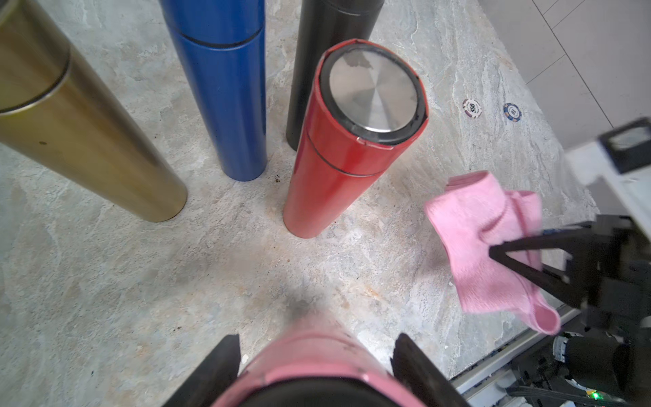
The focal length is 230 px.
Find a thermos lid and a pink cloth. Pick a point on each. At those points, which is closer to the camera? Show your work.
Thermos lid: pixel (215, 23), depth: about 12.7 cm
Pink cloth: pixel (480, 215), depth: about 25.9 cm
Depths: 12.7 < 25.9
Closer: thermos lid
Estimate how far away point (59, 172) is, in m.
0.154
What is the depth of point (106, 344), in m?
0.243
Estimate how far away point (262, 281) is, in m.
0.290
